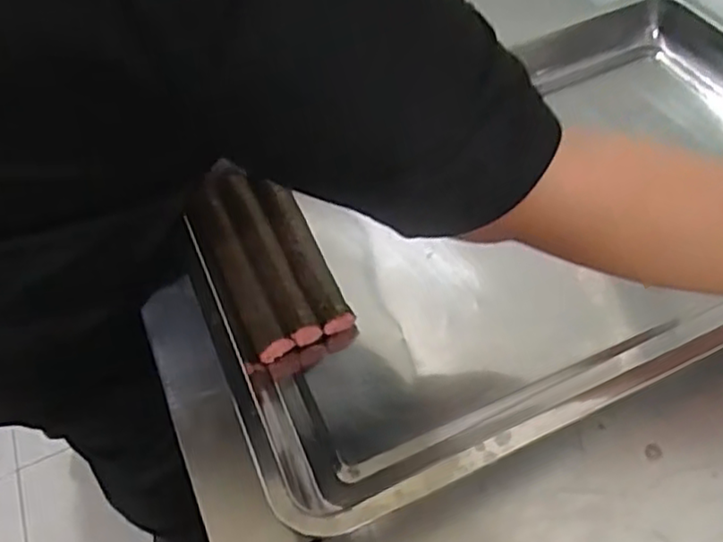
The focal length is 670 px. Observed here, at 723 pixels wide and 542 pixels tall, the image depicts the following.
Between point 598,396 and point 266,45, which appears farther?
point 598,396

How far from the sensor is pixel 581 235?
37.4cm

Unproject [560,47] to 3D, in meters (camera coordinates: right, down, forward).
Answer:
(0.213, -0.239, 0.709)

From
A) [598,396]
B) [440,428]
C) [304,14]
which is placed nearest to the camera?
[304,14]

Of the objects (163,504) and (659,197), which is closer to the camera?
(659,197)

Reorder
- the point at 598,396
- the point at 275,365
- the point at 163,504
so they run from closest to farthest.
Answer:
the point at 598,396 → the point at 275,365 → the point at 163,504

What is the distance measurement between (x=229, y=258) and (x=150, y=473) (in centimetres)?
44.8

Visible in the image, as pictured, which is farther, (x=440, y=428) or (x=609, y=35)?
(x=609, y=35)

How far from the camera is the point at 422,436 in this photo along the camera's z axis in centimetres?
48.8

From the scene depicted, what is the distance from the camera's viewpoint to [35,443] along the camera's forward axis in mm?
1379

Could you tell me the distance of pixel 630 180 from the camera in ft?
1.14

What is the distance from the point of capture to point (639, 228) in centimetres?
36.6

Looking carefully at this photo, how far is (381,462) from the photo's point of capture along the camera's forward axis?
0.48m

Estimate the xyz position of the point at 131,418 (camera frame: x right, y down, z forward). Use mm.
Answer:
(-253, 162, 751)

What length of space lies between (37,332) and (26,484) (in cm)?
101.8

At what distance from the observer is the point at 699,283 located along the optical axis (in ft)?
1.27

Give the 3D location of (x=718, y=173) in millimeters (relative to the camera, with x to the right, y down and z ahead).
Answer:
(188, -51, 344)

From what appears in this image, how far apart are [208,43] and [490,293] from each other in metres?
0.31

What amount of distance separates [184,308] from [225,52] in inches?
11.73

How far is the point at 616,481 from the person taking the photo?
0.45 metres

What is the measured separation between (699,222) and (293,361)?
322 mm

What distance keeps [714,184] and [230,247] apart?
0.39 m

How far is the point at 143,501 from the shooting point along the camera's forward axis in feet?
3.19
